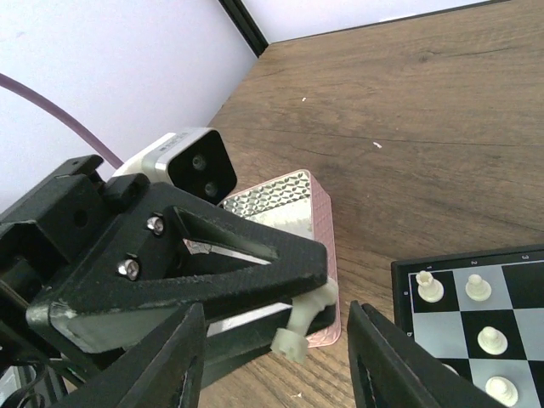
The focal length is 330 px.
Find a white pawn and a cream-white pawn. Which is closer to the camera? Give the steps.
White pawn: at (429, 289), depth ≈ 24.4 cm
Cream-white pawn: at (491, 340), depth ≈ 21.0 cm
Comparison: 21.0 < 24.4
Closer: cream-white pawn
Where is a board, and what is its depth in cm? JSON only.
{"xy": [444, 326], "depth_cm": 23.5}
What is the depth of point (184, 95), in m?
0.689
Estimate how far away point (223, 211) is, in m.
0.129
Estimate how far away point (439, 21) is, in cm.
45.2
